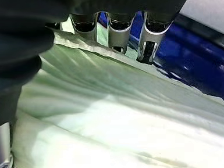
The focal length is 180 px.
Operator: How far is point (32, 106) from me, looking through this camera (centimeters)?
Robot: 8.8 centimeters
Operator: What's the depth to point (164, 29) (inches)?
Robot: 5.2 inches
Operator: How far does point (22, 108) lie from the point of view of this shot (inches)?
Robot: 3.4 inches
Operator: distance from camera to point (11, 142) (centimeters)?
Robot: 8.1 centimeters
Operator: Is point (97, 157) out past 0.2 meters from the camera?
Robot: no
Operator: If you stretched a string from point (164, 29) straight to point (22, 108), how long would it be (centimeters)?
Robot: 10.2 centimeters
